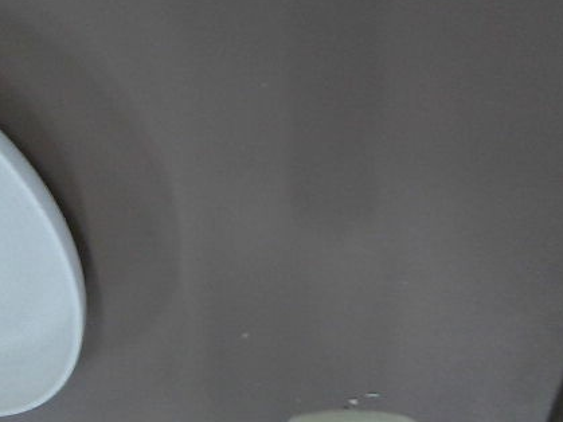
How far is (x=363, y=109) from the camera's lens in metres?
0.209

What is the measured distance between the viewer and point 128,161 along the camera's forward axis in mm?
246

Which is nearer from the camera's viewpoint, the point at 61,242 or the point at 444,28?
the point at 444,28

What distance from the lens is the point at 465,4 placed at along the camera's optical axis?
184 millimetres

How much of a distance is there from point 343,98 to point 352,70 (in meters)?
0.010

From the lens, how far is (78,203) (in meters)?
0.265

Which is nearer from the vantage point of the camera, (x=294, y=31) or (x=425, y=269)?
(x=294, y=31)

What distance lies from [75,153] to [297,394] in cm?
14.5

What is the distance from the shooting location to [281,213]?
0.781ft

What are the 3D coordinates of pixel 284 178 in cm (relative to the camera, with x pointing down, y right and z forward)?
(-1.2, 0.1, 23.0)

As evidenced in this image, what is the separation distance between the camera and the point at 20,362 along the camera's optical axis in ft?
1.007

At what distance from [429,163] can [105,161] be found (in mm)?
126

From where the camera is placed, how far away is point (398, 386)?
26.8 cm

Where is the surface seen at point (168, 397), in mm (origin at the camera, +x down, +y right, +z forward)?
(93, -57, 313)

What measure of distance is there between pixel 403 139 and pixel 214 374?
0.151m

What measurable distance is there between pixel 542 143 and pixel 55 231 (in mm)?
174

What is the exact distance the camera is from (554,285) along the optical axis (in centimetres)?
22.3

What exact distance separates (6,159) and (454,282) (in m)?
0.170

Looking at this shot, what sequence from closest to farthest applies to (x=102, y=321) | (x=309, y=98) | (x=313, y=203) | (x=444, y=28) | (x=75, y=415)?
1. (x=444, y=28)
2. (x=309, y=98)
3. (x=313, y=203)
4. (x=102, y=321)
5. (x=75, y=415)

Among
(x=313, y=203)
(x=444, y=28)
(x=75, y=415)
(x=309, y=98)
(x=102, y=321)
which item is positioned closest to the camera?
(x=444, y=28)

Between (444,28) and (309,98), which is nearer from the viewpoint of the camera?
(444,28)

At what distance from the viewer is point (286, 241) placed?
24.4 centimetres

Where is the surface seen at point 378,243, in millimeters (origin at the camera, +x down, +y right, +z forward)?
(13, 37, 235)
